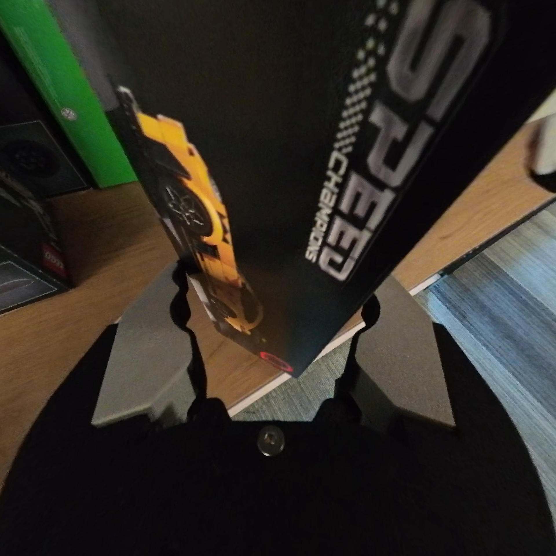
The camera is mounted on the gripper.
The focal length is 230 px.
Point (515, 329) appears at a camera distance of 103 cm.
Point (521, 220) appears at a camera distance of 39 cm.
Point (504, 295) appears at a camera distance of 112 cm.
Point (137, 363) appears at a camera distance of 7 cm.
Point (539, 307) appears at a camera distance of 111 cm.
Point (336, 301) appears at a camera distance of 8 cm.
